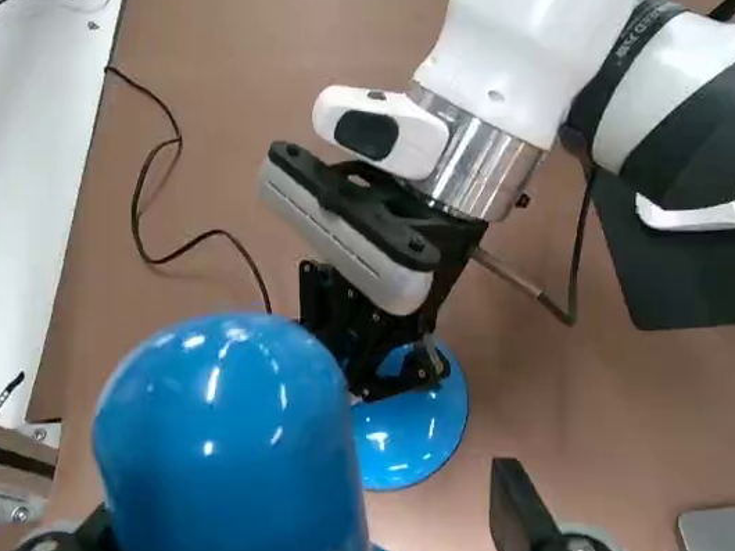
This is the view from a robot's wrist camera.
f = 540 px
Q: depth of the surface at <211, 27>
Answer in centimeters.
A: 68.9 centimeters
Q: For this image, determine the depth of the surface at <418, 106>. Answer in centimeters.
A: 28.1 centimeters
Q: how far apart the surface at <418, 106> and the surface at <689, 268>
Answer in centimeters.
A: 33.9 centimeters
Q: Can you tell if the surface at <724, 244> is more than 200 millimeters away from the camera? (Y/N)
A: Y
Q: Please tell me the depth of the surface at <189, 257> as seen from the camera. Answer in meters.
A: 0.515 meters
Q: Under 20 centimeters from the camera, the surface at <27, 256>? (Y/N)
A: N
